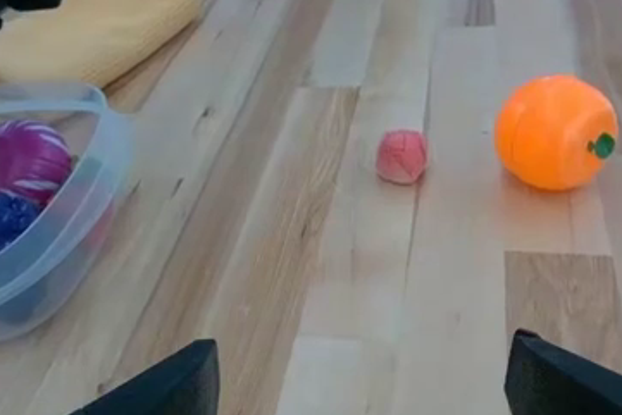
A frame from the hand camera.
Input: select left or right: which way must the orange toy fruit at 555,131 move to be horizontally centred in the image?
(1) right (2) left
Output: 2
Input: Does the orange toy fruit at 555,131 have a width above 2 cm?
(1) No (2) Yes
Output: 2
